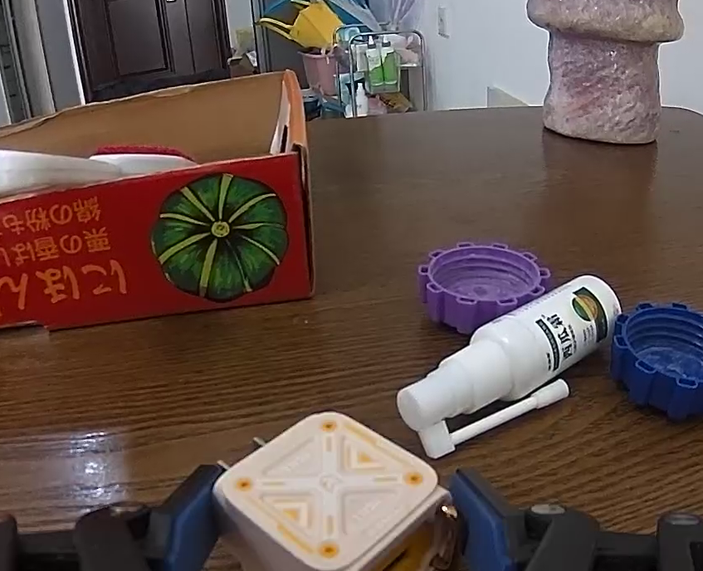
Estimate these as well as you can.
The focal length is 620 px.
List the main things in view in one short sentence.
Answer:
There is a red cardboard box, a white spray bottle, a purple cap, a blue cap, a pinkish stone-like object and a white square object in a gripper.
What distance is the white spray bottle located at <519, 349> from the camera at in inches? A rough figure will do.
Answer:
roughly 8 inches
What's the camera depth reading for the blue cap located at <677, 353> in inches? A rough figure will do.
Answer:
roughly 8 inches
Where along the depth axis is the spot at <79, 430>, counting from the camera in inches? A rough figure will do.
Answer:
roughly 8 inches
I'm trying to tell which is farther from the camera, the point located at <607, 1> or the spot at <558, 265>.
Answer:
the point located at <607, 1>
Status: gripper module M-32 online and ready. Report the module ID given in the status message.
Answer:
M-32
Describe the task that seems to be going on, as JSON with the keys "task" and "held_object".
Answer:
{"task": "picking up or moving an object over a table", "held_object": "white rounded-square object with orange markings"}
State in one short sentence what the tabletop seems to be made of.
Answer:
The tabletop seems to be made of dark brown wood, or a wood-look surface.
